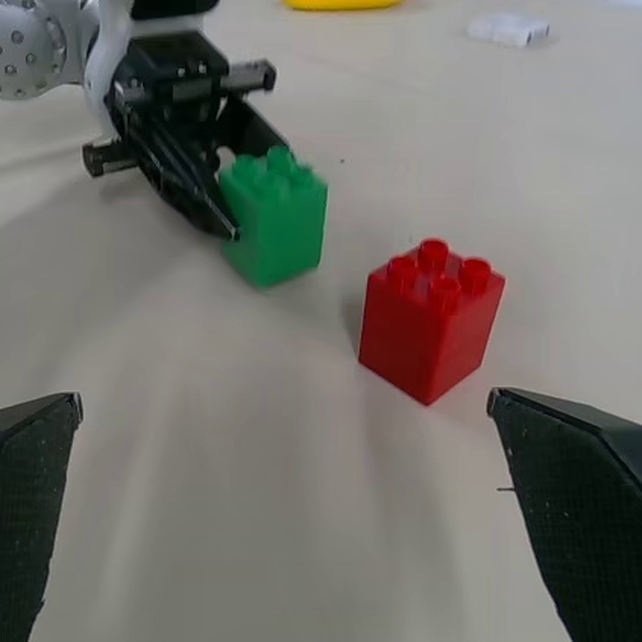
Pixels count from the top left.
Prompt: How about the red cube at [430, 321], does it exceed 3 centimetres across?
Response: Yes.

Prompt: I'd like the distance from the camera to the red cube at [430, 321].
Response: 0.180 metres.

